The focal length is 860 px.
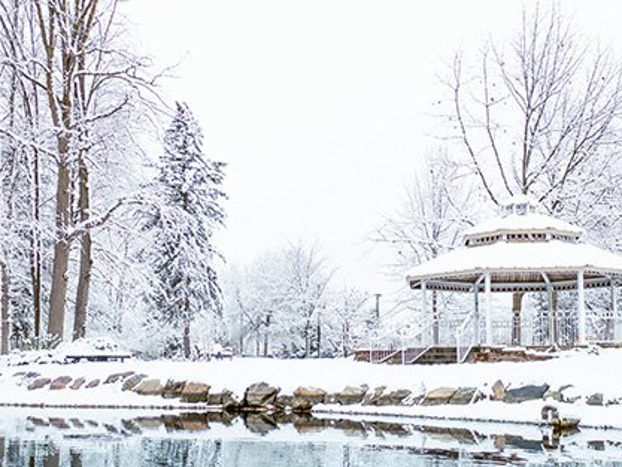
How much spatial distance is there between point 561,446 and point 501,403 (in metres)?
3.95

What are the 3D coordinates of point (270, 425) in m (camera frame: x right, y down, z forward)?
(-0.61, 2.91, 12.97)

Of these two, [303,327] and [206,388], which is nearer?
[206,388]

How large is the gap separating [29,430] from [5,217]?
9.96 m

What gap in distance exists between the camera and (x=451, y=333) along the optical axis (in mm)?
21475

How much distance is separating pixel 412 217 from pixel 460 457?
77.0 feet

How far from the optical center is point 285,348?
52.1 meters

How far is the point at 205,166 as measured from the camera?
33.7 m

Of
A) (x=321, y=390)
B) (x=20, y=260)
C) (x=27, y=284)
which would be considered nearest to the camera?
(x=321, y=390)

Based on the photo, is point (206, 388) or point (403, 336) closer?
point (206, 388)

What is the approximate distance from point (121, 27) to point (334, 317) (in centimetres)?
3059

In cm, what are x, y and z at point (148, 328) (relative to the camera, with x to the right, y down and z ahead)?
(-601, 354, 3209)

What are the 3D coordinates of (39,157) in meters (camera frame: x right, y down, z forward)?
(-6.88, -1.92, 22.31)

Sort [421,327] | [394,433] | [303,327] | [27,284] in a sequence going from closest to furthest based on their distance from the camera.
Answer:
[394,433] < [421,327] < [27,284] < [303,327]

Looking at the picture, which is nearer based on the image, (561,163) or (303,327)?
(561,163)

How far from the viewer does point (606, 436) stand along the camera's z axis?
37.1ft

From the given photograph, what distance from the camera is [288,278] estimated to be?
50.0 meters

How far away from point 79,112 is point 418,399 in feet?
35.5

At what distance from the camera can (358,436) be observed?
11309 millimetres

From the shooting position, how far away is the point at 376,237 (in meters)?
29.5

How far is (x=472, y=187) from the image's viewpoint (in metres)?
30.3

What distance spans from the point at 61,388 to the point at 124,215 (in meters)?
5.50

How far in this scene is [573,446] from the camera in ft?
32.8
